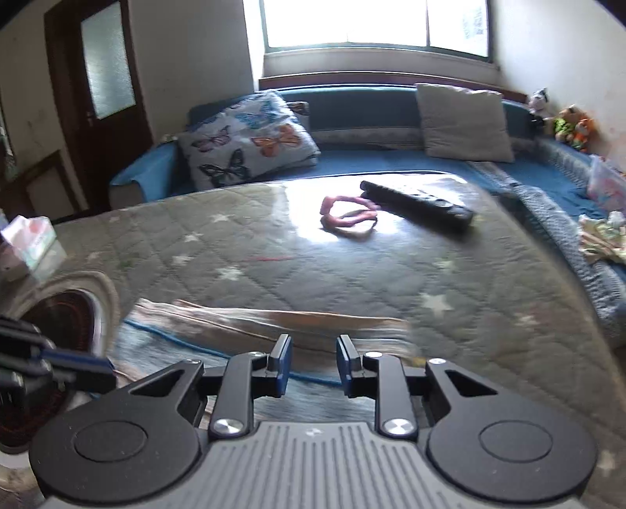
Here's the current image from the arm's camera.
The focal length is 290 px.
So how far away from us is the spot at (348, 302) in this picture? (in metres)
Maybe 0.240 metres.
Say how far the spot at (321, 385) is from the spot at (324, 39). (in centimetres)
Just about 258.2 centimetres.
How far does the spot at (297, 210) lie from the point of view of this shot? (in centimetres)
36.4 centimetres.
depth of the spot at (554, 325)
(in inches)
It's roughly 7.4 inches from the lens.
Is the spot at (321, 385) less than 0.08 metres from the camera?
no
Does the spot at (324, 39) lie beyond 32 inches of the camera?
yes
